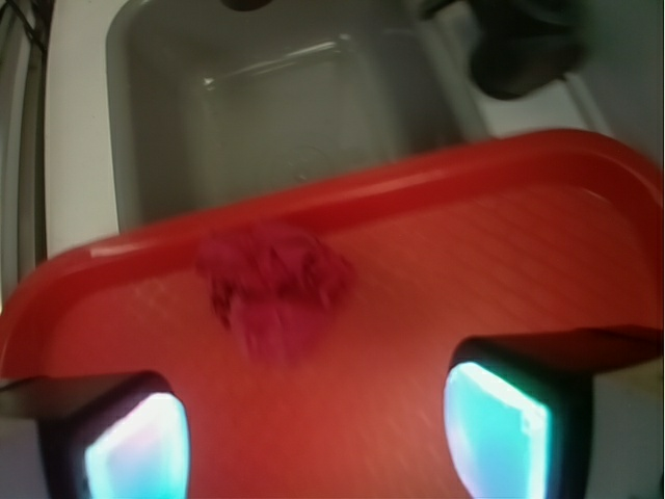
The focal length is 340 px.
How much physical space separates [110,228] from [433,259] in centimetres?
14.6

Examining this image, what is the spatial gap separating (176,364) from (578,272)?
16.8 centimetres

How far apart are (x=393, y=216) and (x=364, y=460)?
0.311 ft

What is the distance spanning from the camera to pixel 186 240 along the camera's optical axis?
0.453ft

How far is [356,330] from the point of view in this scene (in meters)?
0.135

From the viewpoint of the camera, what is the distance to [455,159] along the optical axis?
13.2cm

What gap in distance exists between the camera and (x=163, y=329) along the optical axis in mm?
142

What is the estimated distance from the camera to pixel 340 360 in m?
0.133

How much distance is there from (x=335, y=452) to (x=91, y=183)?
0.165 m

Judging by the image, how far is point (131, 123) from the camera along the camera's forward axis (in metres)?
0.165

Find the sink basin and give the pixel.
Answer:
(280, 105)

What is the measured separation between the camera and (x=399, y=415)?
5.02 inches

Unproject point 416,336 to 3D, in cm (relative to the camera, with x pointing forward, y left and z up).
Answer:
(13.3, -3.9, -3.2)

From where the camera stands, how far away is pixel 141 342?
14.1 centimetres

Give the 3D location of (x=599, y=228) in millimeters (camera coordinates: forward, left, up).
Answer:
(134, -118, 11)
